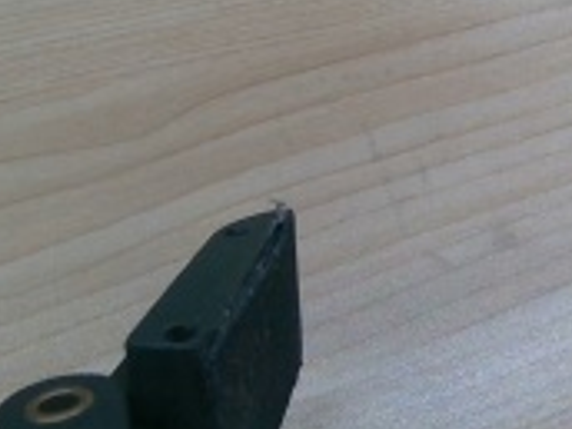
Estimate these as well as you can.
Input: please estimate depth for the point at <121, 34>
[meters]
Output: Estimated at 0.195m.
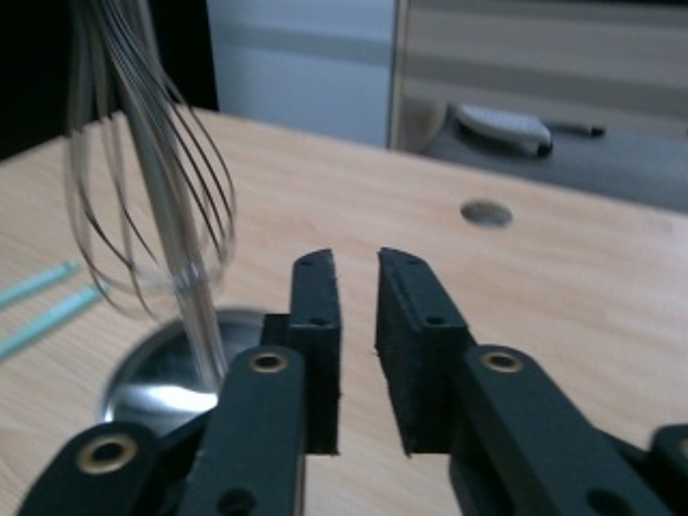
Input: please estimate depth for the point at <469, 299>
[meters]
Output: Estimated at 0.368m.
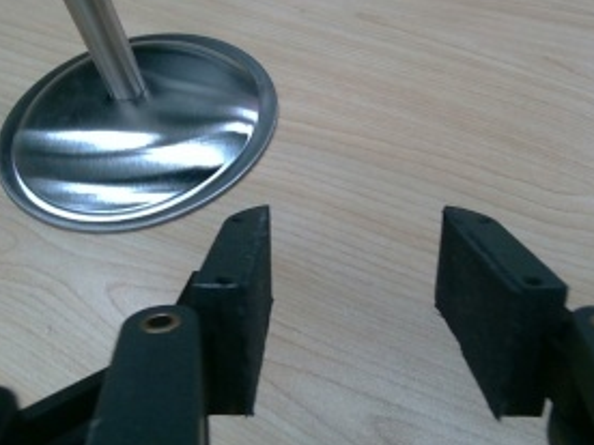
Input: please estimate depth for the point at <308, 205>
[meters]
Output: Estimated at 0.214m.
